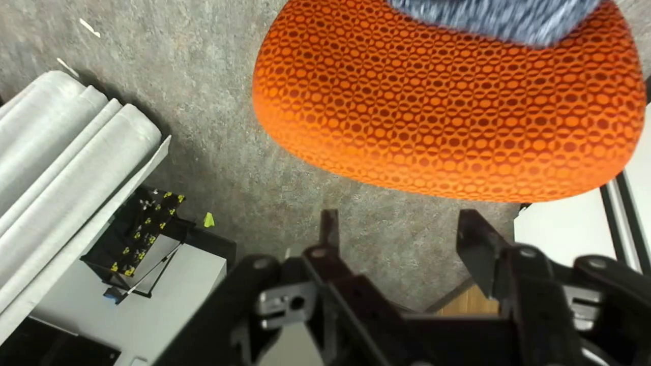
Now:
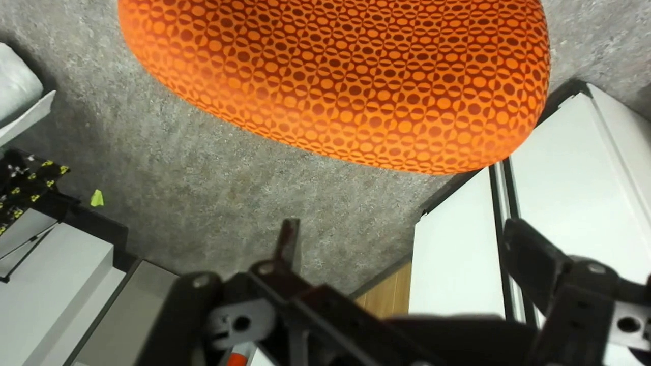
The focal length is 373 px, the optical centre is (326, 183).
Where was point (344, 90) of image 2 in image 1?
[445, 143]
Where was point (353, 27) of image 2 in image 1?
[443, 82]
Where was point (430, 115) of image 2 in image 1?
[527, 156]
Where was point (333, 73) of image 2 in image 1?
[432, 129]
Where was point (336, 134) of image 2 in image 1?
[442, 180]
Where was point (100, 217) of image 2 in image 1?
[213, 236]
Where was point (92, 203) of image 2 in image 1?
[205, 224]
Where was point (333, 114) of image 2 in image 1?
[437, 164]
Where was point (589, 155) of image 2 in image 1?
out of view
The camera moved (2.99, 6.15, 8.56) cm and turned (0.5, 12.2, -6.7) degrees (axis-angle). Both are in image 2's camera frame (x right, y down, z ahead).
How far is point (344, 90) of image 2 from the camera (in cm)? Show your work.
Same point in image 1: (445, 143)
Lens distortion: small
With the camera's turn undone = (445, 143) rotated by (-0.5, -12.2, 6.7) degrees = (365, 157)
Disparity in y = 157 - 90 = 67 px
Pixels from centre = 157 - 183 = -26 px
Depth = (focal length · move down - pixels from centre · move ahead) / disparity = (373 · 6.15 - (-26) · 8.56) / 67 = (2293.95 - (-222.56)) / 67 = 2516.51 / 67 = 37.6 cm
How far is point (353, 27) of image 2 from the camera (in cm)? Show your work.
Same point in image 1: (443, 82)
Lens distortion: small
With the camera's turn undone = (443, 82) rotated by (-0.5, -12.2, 6.7) degrees = (370, 99)
Disparity in y = 99 - 27 = 72 px
Pixels from centre = 99 - 183 = -84 px
Depth = (focal length · move down - pixels from centre · move ahead) / disparity = (373 · 6.15 - (-84) · 8.56) / 72 = (2293.95 - (-719.04)) / 72 = 3012.99 / 72 = 41.8 cm
